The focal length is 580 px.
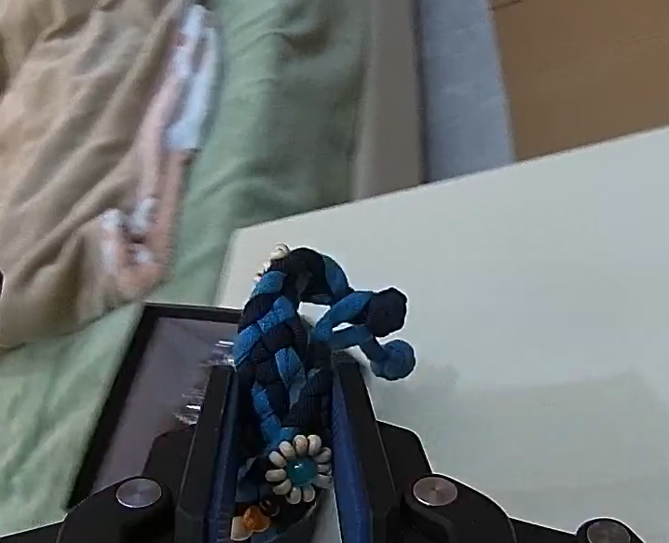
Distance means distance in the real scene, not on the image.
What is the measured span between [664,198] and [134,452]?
0.284 m

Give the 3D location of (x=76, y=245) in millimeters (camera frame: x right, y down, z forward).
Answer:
(-194, -18, 403)

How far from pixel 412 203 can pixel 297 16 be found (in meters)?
0.359

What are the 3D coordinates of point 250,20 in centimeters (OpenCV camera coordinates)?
(-8.3, -25.7, 54.7)

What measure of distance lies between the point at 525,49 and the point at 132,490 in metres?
1.025

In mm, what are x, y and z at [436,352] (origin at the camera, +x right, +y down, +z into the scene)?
(46, 37, 256)

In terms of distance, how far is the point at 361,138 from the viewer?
2.058ft

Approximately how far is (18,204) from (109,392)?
0.259 meters

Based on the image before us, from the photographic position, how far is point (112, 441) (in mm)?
265

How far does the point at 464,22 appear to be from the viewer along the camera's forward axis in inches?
41.47

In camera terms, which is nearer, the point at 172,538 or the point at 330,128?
the point at 172,538

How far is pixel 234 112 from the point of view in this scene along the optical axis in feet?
1.553

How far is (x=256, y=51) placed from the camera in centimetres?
51.4

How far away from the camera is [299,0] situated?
57.4 cm

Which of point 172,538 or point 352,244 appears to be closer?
point 172,538

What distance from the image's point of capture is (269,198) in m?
0.439

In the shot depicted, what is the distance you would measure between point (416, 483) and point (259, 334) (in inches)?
2.08

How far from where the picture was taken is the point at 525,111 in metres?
0.873

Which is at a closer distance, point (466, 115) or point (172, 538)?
point (172, 538)

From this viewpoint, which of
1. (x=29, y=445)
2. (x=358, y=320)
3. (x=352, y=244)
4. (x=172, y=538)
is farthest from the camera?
(x=29, y=445)

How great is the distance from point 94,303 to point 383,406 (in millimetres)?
255

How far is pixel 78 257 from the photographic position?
1.330ft

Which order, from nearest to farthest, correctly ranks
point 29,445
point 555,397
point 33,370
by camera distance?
point 555,397, point 29,445, point 33,370
